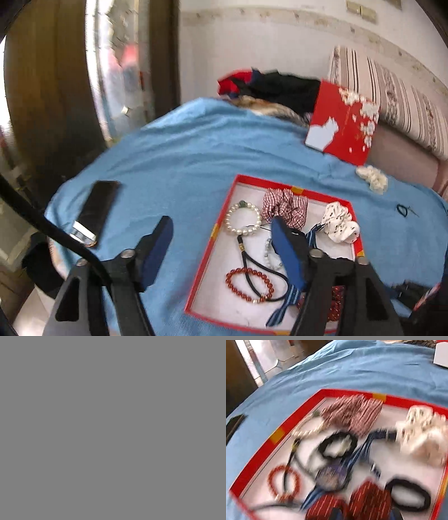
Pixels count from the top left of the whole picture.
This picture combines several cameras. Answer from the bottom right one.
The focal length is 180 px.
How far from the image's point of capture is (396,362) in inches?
17.94

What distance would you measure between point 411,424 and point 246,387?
0.933m

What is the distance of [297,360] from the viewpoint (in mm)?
1047

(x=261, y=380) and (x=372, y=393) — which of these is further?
(x=261, y=380)

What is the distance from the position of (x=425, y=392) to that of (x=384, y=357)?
0.250m

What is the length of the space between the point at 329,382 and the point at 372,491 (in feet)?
1.145

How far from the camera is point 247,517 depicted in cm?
21.0

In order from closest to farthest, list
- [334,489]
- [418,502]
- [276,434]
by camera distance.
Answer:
1. [418,502]
2. [334,489]
3. [276,434]

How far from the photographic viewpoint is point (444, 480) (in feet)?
0.491

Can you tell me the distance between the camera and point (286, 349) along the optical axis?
0.970 metres

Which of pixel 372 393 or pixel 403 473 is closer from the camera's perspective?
pixel 403 473

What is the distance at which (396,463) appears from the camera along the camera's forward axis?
20.3 centimetres

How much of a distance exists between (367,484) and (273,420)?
0.293 meters

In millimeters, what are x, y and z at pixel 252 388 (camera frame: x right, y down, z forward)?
(-479, -251, 899)

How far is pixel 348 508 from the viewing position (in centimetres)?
14.5

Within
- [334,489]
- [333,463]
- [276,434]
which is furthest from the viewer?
[276,434]

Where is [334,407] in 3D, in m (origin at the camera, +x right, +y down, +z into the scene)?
(-0.005, -0.036, 0.274)

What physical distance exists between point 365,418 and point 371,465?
0.073 meters

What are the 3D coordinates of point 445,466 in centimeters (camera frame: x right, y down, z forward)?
(12.7, 3.8, 17.5)

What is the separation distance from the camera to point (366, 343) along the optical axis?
1.941 ft

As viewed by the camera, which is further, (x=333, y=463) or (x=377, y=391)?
(x=377, y=391)

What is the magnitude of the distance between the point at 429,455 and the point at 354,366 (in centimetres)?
39.1

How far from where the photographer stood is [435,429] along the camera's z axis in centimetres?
17.9
